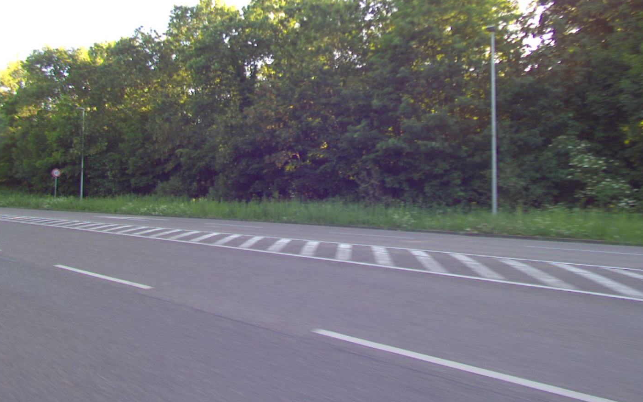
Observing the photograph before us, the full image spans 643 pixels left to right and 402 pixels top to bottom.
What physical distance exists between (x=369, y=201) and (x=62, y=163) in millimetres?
30794

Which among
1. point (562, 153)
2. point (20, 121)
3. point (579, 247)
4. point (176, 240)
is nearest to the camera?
point (176, 240)

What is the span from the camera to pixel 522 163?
2182cm

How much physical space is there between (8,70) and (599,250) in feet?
237

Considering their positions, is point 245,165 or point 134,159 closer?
point 245,165

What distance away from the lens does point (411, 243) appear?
40.4ft

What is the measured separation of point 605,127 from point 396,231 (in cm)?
1215

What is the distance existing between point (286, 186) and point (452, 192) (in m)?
11.2

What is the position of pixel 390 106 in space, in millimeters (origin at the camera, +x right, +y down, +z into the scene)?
(3523, -4728, 23567)

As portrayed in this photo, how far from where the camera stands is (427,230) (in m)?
17.5

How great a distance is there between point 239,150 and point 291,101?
16.9 ft

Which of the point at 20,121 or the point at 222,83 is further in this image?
the point at 20,121

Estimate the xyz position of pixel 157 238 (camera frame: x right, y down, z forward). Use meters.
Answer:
(-4.54, 1.01, 12.55)

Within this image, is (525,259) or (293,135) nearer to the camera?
(525,259)

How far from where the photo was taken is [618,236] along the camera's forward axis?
14433 millimetres

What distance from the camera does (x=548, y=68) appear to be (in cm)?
2368

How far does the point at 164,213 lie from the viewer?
25788 mm

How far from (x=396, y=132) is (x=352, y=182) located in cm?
393

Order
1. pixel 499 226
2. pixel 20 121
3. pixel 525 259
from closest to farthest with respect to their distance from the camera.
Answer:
pixel 525 259, pixel 499 226, pixel 20 121

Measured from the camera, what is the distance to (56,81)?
4365 centimetres

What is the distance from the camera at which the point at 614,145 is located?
878 inches

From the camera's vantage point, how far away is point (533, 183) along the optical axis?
21919mm

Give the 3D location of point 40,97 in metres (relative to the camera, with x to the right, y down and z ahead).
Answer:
(-27.14, -9.64, 42.26)
